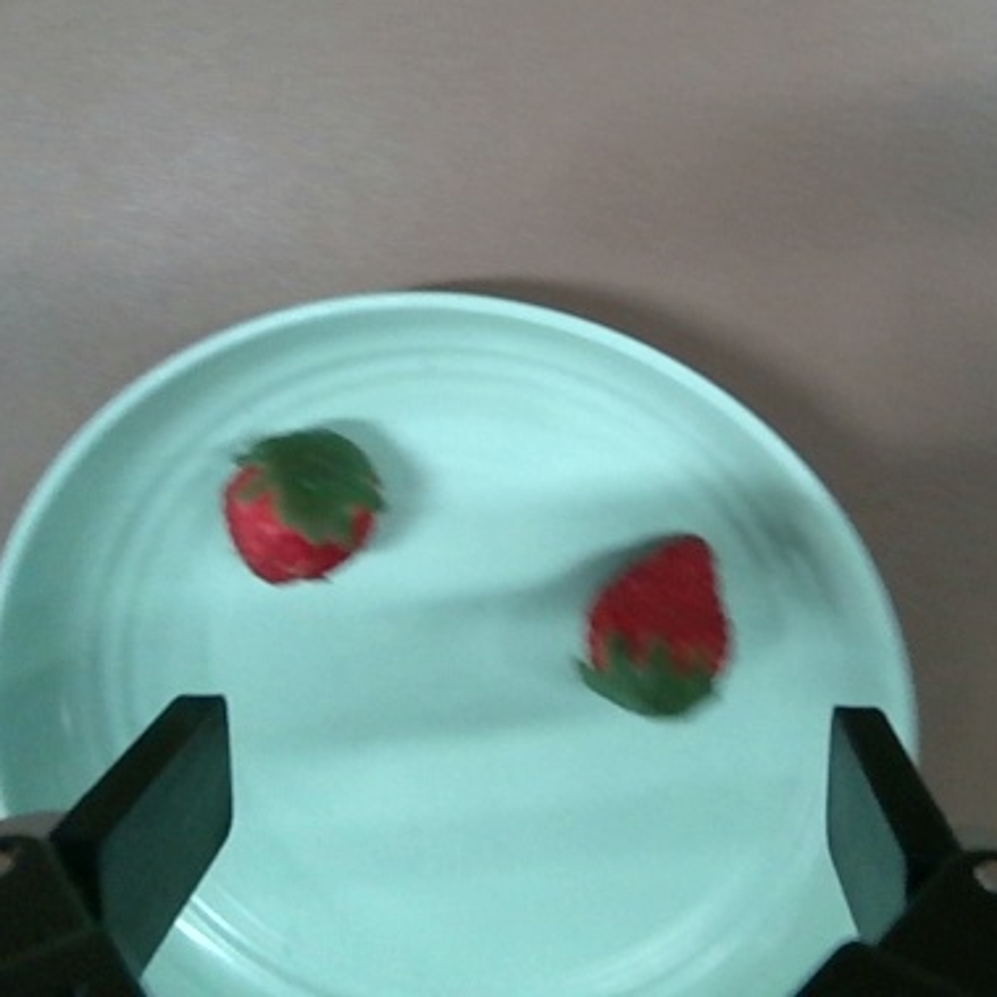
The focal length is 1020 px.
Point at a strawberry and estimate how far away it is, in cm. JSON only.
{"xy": [658, 635], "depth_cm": 20.3}
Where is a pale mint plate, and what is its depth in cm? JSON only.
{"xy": [461, 827], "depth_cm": 24.3}
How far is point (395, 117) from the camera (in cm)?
21.6
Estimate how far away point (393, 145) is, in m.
0.217
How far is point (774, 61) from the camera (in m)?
0.210
